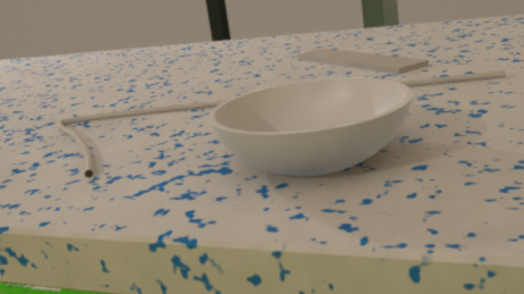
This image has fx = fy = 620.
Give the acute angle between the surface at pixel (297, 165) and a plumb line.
43°.
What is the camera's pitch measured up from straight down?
72°.
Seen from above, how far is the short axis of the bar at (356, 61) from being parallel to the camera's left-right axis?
28°.
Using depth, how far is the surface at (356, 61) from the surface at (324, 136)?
26.3 cm.
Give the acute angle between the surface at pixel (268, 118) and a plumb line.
37°.
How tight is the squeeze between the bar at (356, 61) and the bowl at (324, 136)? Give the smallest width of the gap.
13.3 cm.
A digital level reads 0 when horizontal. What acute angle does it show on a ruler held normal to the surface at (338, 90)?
21°.
